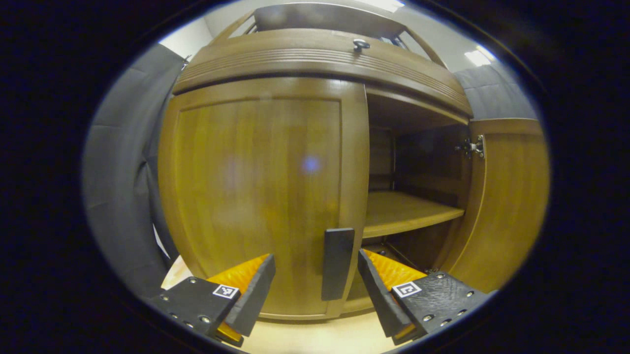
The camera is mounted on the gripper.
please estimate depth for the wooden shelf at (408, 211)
11 inches
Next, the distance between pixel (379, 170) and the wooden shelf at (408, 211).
14 inches
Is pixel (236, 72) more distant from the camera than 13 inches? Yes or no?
no
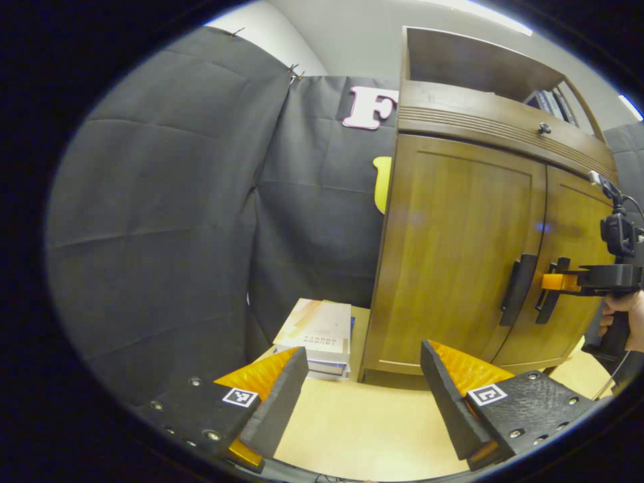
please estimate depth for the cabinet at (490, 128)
3 inches
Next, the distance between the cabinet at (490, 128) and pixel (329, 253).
9 inches
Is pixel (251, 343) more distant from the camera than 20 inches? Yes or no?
no
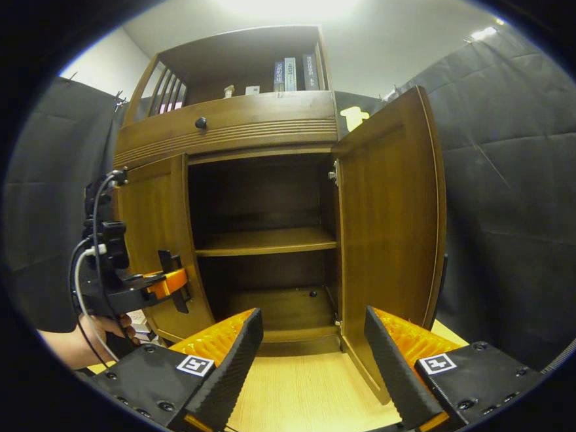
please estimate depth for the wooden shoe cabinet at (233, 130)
16 inches
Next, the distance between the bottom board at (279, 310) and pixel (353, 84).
60 inches
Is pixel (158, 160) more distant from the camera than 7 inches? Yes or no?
yes
